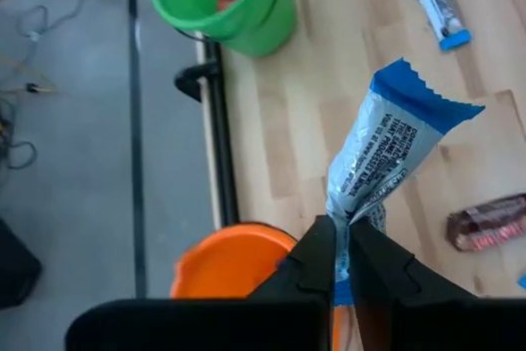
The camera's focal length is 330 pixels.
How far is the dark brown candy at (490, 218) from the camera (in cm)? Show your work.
Real span ≈ 4.2 cm
Opposite edges: (486, 203), (499, 244)
Span in pixels = sqrt((499 - 486)^2 + (244 - 203)^2) = 43 px
Distance = focal length * real span / span in pixels = 330 * 4.2 / 43 = 32.2 cm
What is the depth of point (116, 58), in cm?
183.6
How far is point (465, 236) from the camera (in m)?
0.333
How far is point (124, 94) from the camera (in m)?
1.771
